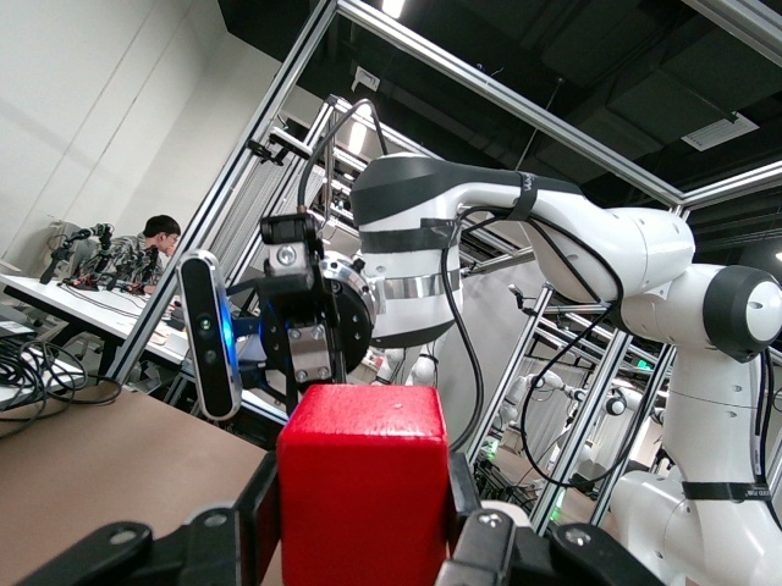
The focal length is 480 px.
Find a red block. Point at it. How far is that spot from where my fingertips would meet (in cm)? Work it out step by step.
Where the fingertips would meet: pixel (365, 477), depth: about 16.4 cm
Red block: pixel (362, 451), depth: about 13.6 cm
Ahead = object depth - fingertip depth = 13.6 - 16.4 = -2.8 cm
Right of the fingertips: about 0.1 cm
Down from the fingertips: about -1.8 cm
Straight-line distance = sqrt(ahead^2 + right^2 + down^2) = sqrt((-2.8)^2 + 0.1^2 + (-1.8)^2) = 3.3 cm
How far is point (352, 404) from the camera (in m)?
0.161
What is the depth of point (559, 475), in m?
1.436
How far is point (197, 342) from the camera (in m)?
0.269
